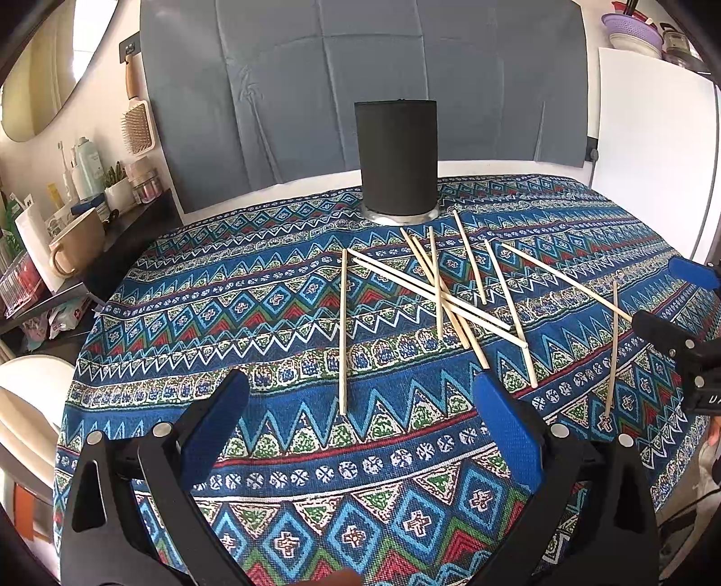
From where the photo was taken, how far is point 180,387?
186mm

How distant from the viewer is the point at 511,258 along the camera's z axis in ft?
0.909

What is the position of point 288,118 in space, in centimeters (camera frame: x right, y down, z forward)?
(-14.4, -35.4, 46.4)

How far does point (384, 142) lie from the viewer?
0.297 metres

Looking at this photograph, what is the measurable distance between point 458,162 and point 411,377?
0.587 meters

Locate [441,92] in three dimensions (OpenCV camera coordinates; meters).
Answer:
(0.180, -0.444, 0.470)

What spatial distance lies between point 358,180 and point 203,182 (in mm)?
348

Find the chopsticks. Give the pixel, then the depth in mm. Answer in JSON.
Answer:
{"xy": [439, 293], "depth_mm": 228}

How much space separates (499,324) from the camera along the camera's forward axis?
0.199 m

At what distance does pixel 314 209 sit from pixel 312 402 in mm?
331

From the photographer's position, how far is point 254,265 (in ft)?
1.032

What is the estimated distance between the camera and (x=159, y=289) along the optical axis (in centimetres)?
30.1

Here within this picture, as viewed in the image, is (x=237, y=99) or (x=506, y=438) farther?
(x=237, y=99)

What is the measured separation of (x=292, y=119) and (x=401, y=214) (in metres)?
0.333

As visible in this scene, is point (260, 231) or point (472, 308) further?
point (260, 231)

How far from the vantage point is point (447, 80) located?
0.452 m

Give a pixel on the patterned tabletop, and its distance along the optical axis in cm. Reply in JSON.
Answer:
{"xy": [180, 342], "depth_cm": 22.6}

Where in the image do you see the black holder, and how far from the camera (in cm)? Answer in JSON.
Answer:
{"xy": [395, 157], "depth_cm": 30.6}

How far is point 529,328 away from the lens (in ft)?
0.668

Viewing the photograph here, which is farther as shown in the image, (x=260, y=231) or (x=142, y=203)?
(x=142, y=203)
